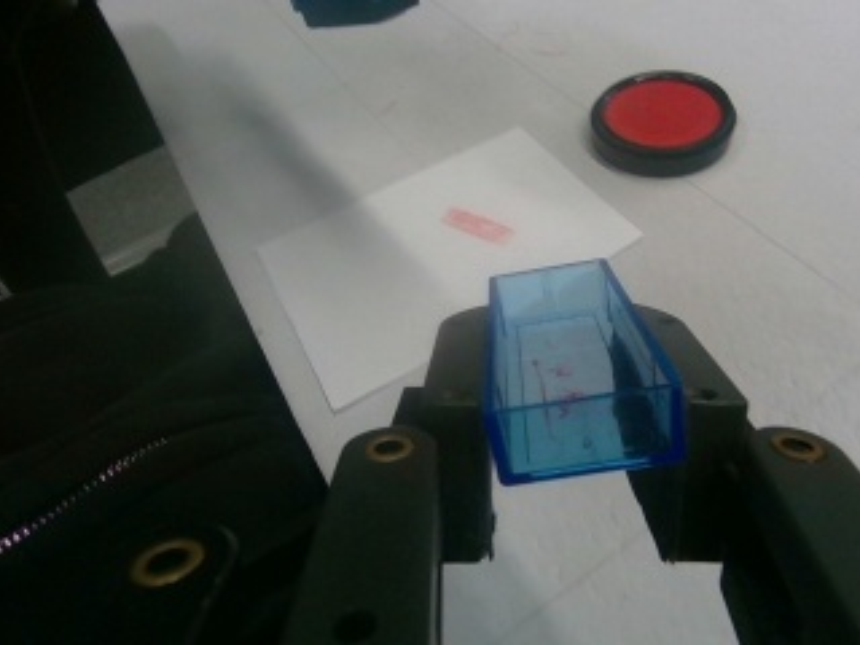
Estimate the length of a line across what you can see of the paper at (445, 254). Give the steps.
Actual size ~ 14.5 cm
Edges: (296, 330), (584, 185)
Size in pixels = sqrt((584 - 296)**2 + (330 - 185)**2) = 322 px
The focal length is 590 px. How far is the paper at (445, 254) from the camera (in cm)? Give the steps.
Depth = focal length * actual size / size in pixels = 590 * 14.5 / 322 = 26.6 cm
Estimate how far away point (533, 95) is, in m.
0.323
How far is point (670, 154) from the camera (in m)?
0.265
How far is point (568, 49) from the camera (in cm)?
34.8
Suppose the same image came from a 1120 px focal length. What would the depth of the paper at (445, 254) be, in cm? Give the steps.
Depth = focal length * actual size / size in pixels = 1120 * 14.5 / 322 = 50.4 cm
